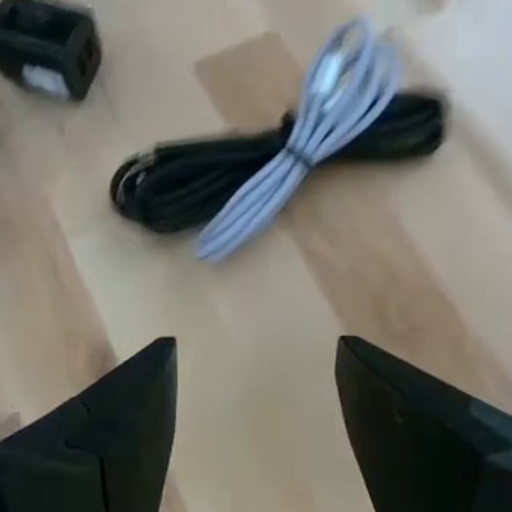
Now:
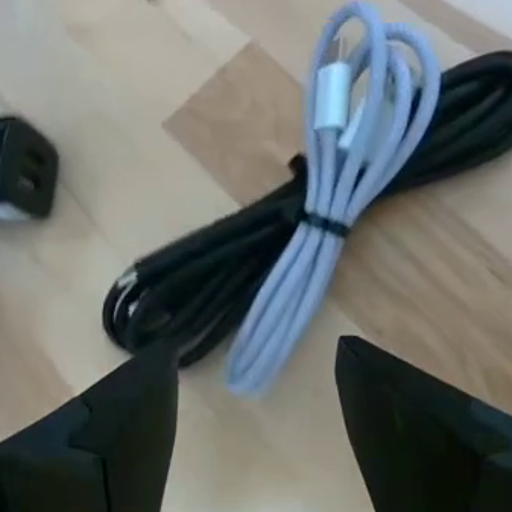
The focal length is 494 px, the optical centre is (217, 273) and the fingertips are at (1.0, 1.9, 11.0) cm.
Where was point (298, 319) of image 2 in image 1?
[260, 215]
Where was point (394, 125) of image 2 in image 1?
[357, 109]
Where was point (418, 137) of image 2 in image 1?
[370, 121]
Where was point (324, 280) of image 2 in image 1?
[286, 196]
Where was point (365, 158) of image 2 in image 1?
[335, 122]
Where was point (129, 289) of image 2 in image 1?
[142, 163]
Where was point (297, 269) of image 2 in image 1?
[269, 181]
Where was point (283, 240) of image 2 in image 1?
[265, 160]
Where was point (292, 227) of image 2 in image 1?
[275, 152]
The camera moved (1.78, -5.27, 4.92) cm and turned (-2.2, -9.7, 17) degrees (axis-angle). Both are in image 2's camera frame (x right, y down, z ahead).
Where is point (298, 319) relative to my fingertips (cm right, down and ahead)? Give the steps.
In image 1: (260, 215)
Lens distortion: small
Corrected for the turn = (260, 215) rotated by (2.2, 9.7, -17) degrees = (323, 171)
Disparity in y = 171 - 319 = -148 px
Pixels from centre = 171 - 273 = -102 px
Depth = (focal length × move down - pixels from centre × move ahead) / disparity = (494 × (-5.27) - (-102) × 4.92) / (-148) = (-2603.38 - (-501.84)) / (-148) = -2101.54 / (-148) = 14.2 cm
Right of the camera = (x - centre x) × depth / focal length = (298 - 217) × 14.2 / 494 = 2.3 cm
Down from the camera = (y - centre y) × depth / focal length = (319 - 273) × 14.2 / 494 = 1.3 cm
Offset = (right, down, depth) - fingertips = (2.3, 1.3, 14.2) - (1.0, 1.9, 11.0) = (1.3, -0.6, 3.2) cm
Between the fingers? no
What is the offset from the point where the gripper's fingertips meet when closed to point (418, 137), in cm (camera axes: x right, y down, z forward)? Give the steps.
In image 1: (370, 121)
Lens distortion: small
Corrected for the turn = (370, 121) rotated by (2.2, 9.7, -17) degrees = (410, 36)
Disparity in y = 36 - 137 = -101 px
Pixels from centre = 36 - 273 = -237 px
Depth = (focal length × move down - pixels from centre × move ahead) / disparity = (494 × (-5.27) - (-237) × 4.92) / (-101) = (-2603.38 - (-1166.04)) / (-101) = -1437.34 / (-101) = 14.2 cm
Right of the camera = (x - centre x) × depth / focal length = (418 - 217) × 14.2 / 494 = 5.8 cm
Down from the camera = (y - centre y) × depth / focal length = (137 - 273) × 14.2 / 494 = -3.9 cm
Offset = (right, down, depth) - fingertips = (5.8, -3.9, 14.2) - (1.0, 1.9, 11.0) = (4.8, -5.8, 3.2) cm
Between the fingers? no
